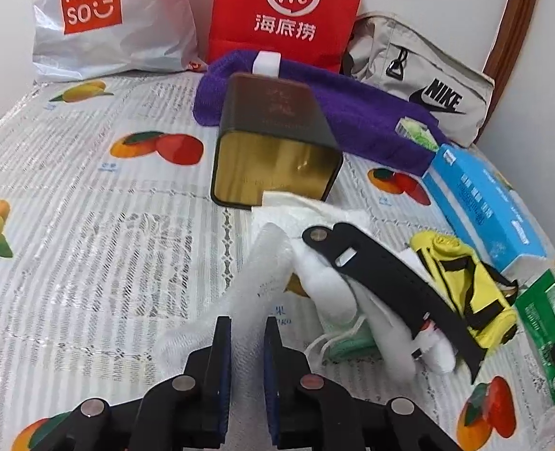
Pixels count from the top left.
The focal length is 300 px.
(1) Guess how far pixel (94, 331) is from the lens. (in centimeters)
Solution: About 12 cm
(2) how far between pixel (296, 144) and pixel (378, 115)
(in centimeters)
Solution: About 32 cm
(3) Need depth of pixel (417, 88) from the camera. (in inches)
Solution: About 18 in
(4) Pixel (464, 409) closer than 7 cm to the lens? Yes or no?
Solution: No
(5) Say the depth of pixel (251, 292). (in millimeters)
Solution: About 127 mm
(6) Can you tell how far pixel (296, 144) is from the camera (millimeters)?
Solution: About 176 mm
